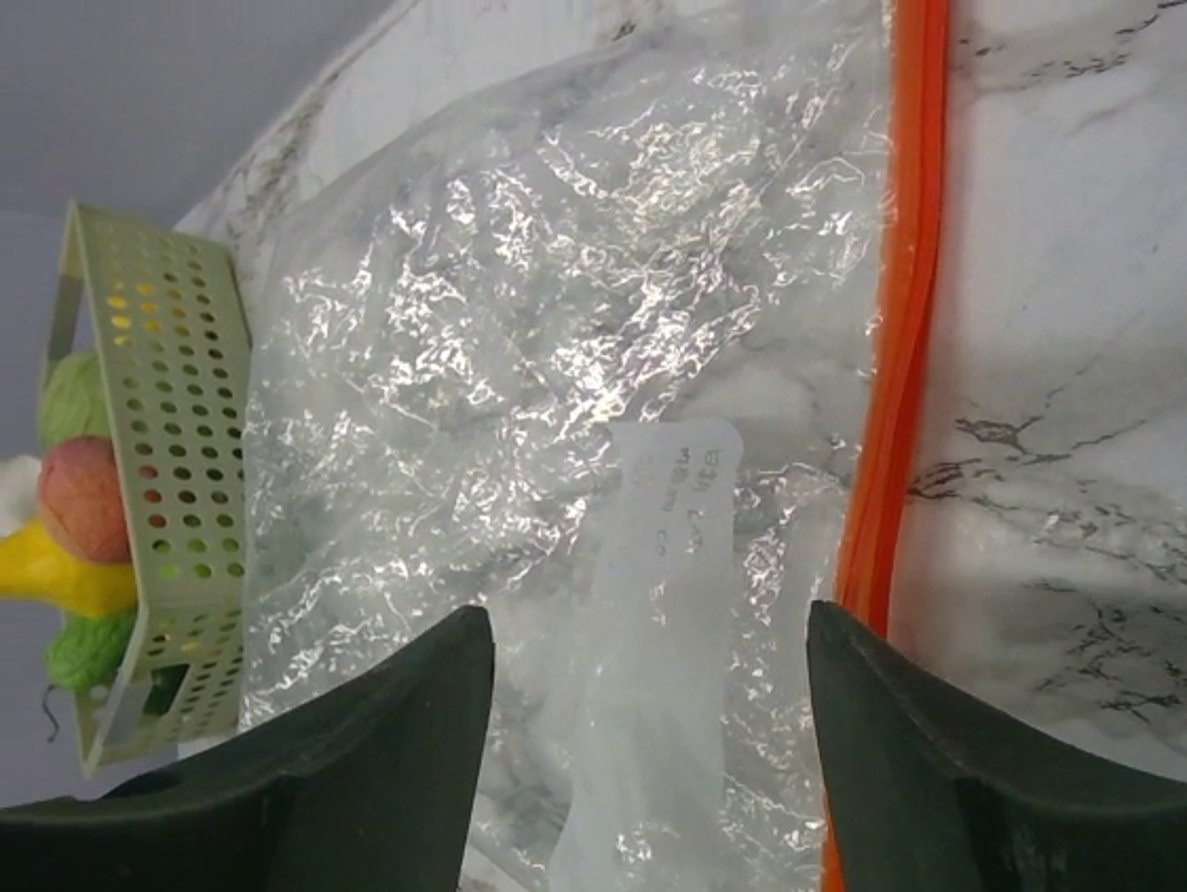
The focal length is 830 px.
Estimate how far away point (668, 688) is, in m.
0.244
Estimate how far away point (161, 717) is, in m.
0.480
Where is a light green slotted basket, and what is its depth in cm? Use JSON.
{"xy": [172, 332], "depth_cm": 47.1}
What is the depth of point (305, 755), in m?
0.080
